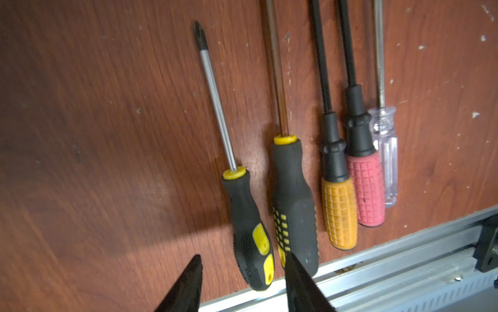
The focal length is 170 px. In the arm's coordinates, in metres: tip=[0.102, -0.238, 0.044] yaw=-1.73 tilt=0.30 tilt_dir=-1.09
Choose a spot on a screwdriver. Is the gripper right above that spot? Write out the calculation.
Screwdriver: pixel (253, 250)
Where the gripper would land: (240, 237)
Gap right in the picture: about 0.007 m
Gap up in the picture: about -0.008 m
Picture right, in the arm's axes = (cos(yaw), sin(yaw)) = (cos(-1.73), sin(-1.73)) = (-0.159, -0.987)
Picture up, in the arm's axes = (-sin(yaw), cos(yaw)) = (0.987, -0.159)
Move = gap right * picture right + gap up * picture up = 0.007 * (-0.159, -0.987) + (-0.008) * (0.987, -0.159) = (-0.009, -0.006) m
Target = tip + move = (0.102, -0.238) + (-0.009, -0.006) = (0.093, -0.244) m
Length of the move = sqrt((-0.009)^2 + (-0.006)^2) = 0.011 m
Lined up (within 0.02 m)? 0.011 < 0.02, so yes
